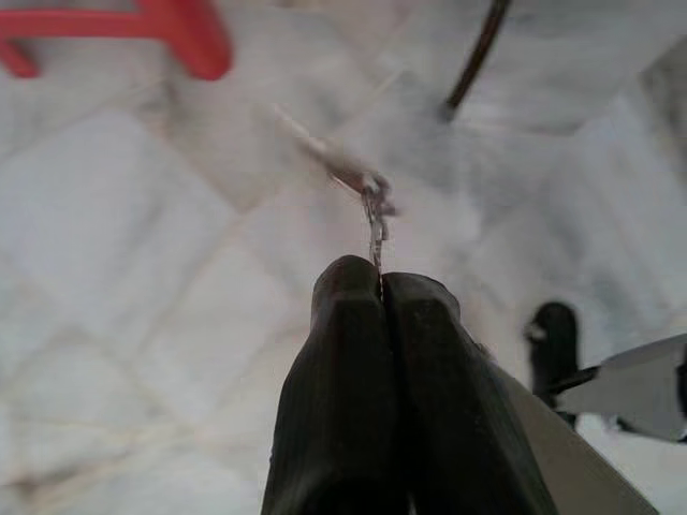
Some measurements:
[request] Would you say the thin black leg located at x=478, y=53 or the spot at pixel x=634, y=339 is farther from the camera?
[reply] spot at pixel x=634, y=339
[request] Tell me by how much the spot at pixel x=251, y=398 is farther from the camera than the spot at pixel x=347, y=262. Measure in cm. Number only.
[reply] 57.7
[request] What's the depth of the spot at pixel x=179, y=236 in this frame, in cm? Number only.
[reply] 66.8
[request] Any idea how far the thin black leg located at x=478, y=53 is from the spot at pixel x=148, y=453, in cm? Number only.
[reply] 74.5
